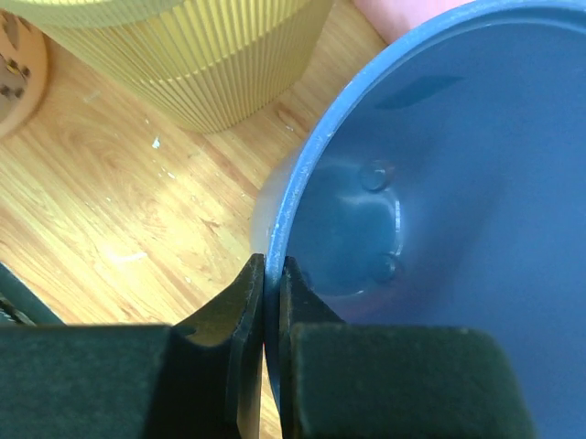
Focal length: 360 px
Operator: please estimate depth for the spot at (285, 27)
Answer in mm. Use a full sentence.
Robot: The spot at (285, 27) lies at roughly 244 mm from the camera.
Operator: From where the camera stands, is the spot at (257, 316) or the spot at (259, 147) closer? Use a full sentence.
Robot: In this photo, of the spot at (257, 316) and the spot at (259, 147), the one closer to the camera is the spot at (257, 316).
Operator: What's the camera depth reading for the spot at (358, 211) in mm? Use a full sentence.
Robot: The spot at (358, 211) appears at a camera distance of 273 mm.
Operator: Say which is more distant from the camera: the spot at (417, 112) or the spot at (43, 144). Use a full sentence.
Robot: In this photo, of the spot at (417, 112) and the spot at (43, 144), the more distant one is the spot at (43, 144).
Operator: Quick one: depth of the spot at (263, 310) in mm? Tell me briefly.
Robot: The scene depth at the spot at (263, 310) is 109 mm.
